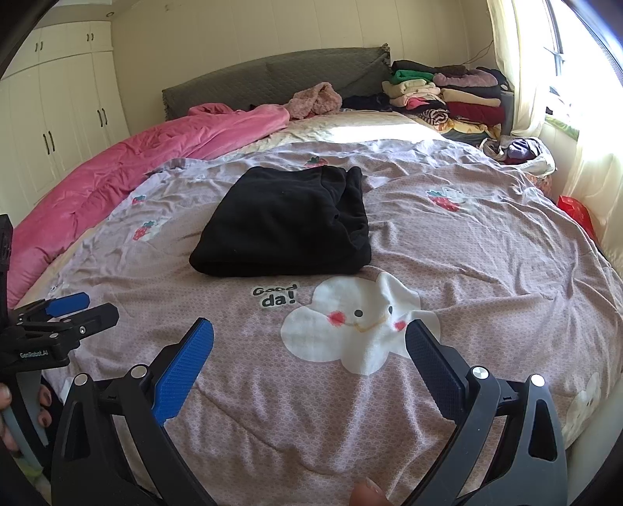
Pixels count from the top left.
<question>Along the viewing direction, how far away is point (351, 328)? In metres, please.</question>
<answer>0.195 m.</answer>
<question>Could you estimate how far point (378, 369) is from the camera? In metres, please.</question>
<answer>0.164 m.</answer>
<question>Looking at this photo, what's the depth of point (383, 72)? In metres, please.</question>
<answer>1.558 m.</answer>
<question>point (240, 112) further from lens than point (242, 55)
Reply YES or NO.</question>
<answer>NO.</answer>
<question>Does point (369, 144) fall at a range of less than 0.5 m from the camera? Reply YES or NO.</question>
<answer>NO.</answer>
